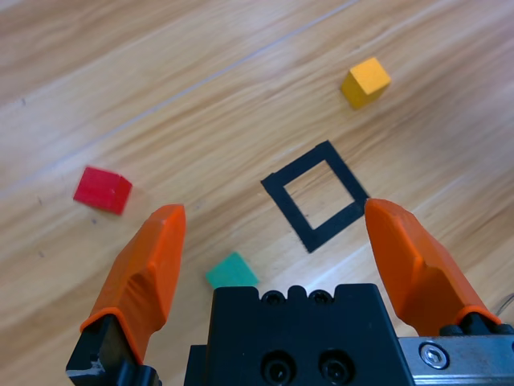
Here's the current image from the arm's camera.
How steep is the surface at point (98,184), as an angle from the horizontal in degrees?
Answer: 1
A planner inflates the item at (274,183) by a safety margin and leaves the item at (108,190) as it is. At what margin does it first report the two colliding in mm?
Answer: 150
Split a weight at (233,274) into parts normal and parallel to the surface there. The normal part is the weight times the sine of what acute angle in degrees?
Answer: 84
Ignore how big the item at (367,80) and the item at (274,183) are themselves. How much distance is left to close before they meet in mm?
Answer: 57
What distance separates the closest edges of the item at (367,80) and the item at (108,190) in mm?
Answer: 284
